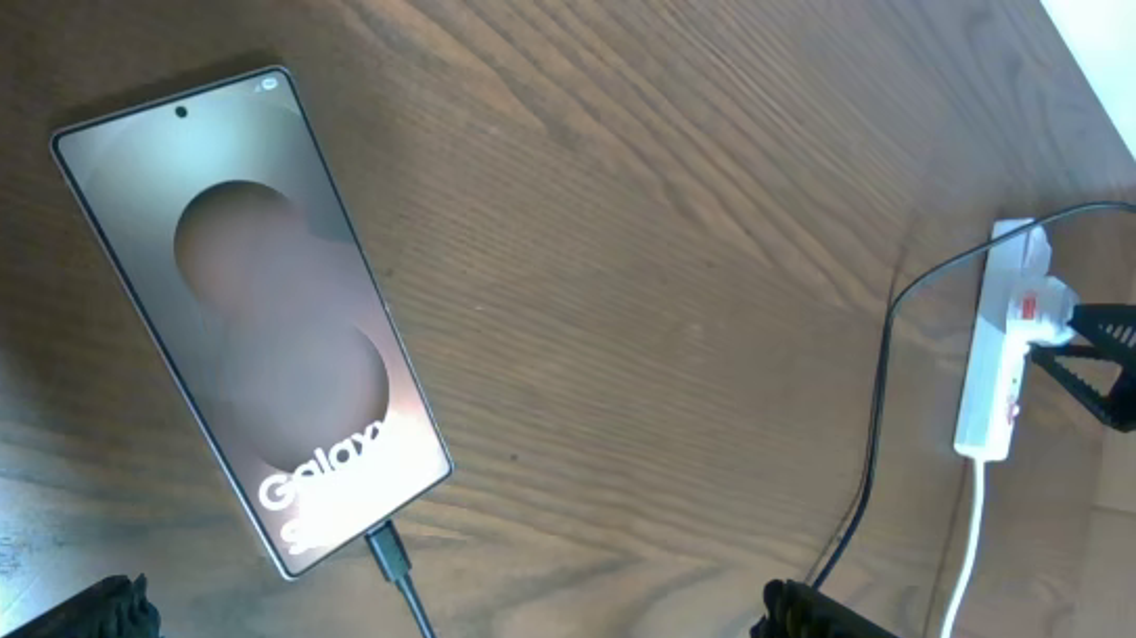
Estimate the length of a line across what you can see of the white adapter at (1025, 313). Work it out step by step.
True size ≈ 20.2 cm
Edge pixels: (1000, 459), (1041, 229)
Apparent size = sqrt((1041 - 1000)^2 + (459 - 229)^2) = 234 px
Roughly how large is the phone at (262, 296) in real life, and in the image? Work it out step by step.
True size ≈ 16.1 cm
Edge pixels: (163, 99), (376, 524)
Apparent size = sqrt((376 - 163)^2 + (524 - 99)^2) = 475 px
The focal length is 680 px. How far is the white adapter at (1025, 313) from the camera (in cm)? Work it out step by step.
Distance = focal length * true size / apparent size = 680 * 20.2 / 234 = 58.7 cm
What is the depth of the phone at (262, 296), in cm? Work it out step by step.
Distance = focal length * true size / apparent size = 680 * 16.1 / 475 = 23.0 cm
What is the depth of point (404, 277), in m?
0.269
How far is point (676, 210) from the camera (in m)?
0.355
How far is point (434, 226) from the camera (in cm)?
27.4
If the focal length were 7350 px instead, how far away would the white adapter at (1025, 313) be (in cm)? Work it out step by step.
Distance = focal length * true size / apparent size = 7350 * 20.2 / 234 = 634.5 cm
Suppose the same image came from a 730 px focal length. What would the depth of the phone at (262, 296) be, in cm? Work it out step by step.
Distance = focal length * true size / apparent size = 730 * 16.1 / 475 = 24.7 cm
